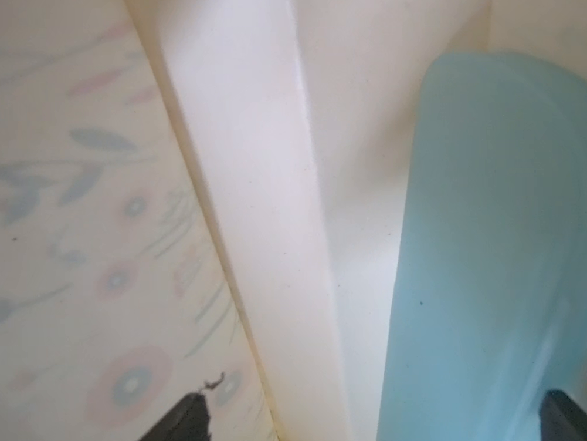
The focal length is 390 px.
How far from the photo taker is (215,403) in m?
0.210

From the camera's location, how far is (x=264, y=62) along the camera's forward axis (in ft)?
0.395

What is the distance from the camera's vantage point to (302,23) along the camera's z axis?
108mm

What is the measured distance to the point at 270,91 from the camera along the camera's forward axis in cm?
12.5

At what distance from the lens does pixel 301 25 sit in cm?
10.8

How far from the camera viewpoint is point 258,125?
13.5 centimetres

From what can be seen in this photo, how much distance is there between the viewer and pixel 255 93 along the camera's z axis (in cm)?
12.8

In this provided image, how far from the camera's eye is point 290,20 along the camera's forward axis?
0.109 meters
